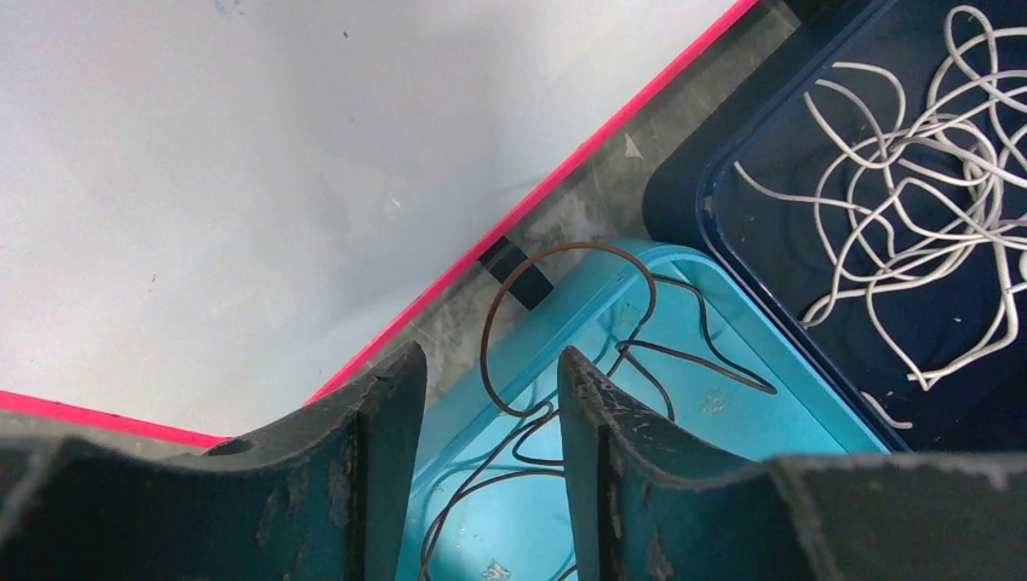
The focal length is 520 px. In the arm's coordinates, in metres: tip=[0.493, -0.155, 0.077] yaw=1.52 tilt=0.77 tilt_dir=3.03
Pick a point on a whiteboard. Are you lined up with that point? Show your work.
Whiteboard: pixel (269, 154)
Spot straight below the gripper: (487, 317)
Offset right in the image ≈ -0.057 m
Offset up in the image ≈ 0.053 m
Image right, in the arm's axes = (cos(yaw), sin(yaw)) = (cos(1.52), sin(1.52)) = (0.051, 0.999)
Image up, in the arm's axes = (-sin(yaw), cos(yaw)) = (-0.999, 0.051)
Move = offset right · image right + offset up · image up = -0.057 · (0.051, 0.999) + 0.053 · (-0.999, 0.051) = (-0.056, -0.054) m
Goal = tip + move = (0.493, -0.155) + (-0.056, -0.054) = (0.437, -0.209) m
Distance to move = √((-0.056)² + (-0.054)²) = 0.078 m
Lined up (within 0.02 m)? 0.078 ≥ 0.02, so no
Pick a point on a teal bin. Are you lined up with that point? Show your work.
Teal bin: pixel (504, 541)
Spot straight below the gripper: (487, 317)
Offset right in the image ≈ 0.008 m
Offset up in the image ≈ -0.102 m
Image right, in the arm's axes = (cos(yaw), sin(yaw)) = (cos(1.52), sin(1.52)) = (0.051, 0.999)
Image up, in the arm's axes = (-sin(yaw), cos(yaw)) = (-0.999, 0.051)
Move = offset right · image right + offset up · image up = 0.008 · (0.051, 0.999) + (-0.102) · (-0.999, 0.051) = (0.102, 0.003) m
Goal = tip + move = (0.493, -0.155) + (0.102, 0.003) = (0.595, -0.152) m
Distance to move = √(0.102² + 0.003²) = 0.102 m
Lined up (within 0.02 m)? 0.102 ≥ 0.02, so no
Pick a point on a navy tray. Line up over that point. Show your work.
Navy tray: pixel (711, 214)
Spot straight below the gripper: (487, 317)
Offset right in the image ≈ 0.067 m
Offset up in the image ≈ 0.041 m
Image right, in the arm's axes = (cos(yaw), sin(yaw)) = (cos(1.52), sin(1.52)) = (0.051, 0.999)
Image up, in the arm's axes = (-sin(yaw), cos(yaw)) = (-0.999, 0.051)
Move = offset right · image right + offset up · image up = 0.067 · (0.051, 0.999) + 0.041 · (-0.999, 0.051) = (-0.038, 0.069) m
Goal = tip + move = (0.493, -0.155) + (-0.038, 0.069) = (0.455, -0.086) m
Distance to move = √((-0.038)² + 0.069²) = 0.079 m
Lined up before the move (within 0.02 m)? 0.079 ≥ 0.02, so no
